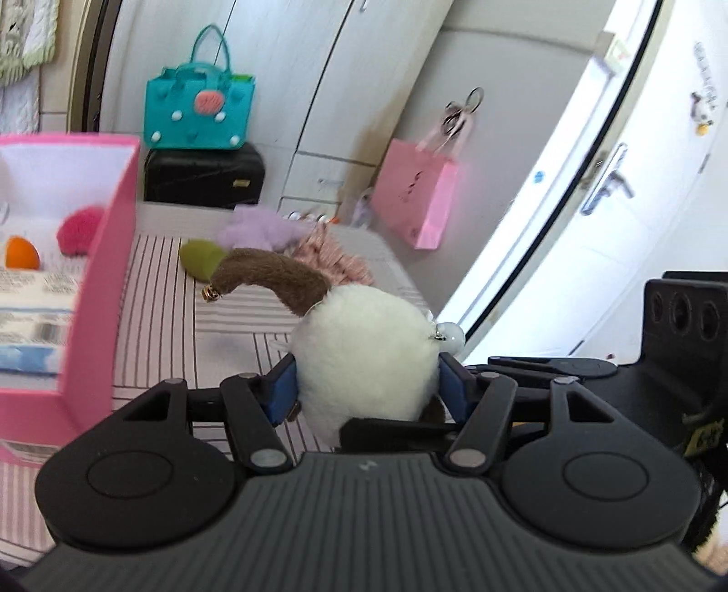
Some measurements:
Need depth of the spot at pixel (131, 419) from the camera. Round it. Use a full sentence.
The range from the camera to the spot at pixel (131, 419) is 3 in.

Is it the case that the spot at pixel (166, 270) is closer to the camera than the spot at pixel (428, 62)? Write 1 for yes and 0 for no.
1

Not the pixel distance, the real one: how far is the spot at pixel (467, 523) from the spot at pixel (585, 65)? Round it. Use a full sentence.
A string stretched from the spot at pixel (467, 523) to the spot at pixel (585, 65) would measure 35 in.

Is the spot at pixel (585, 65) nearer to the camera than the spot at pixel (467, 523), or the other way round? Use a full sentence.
Looking at the spot at pixel (467, 523) and the spot at pixel (585, 65), what sits nearer the lens is the spot at pixel (467, 523).

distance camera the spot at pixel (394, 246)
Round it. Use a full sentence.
The spot at pixel (394, 246) appears at a camera distance of 47 in.

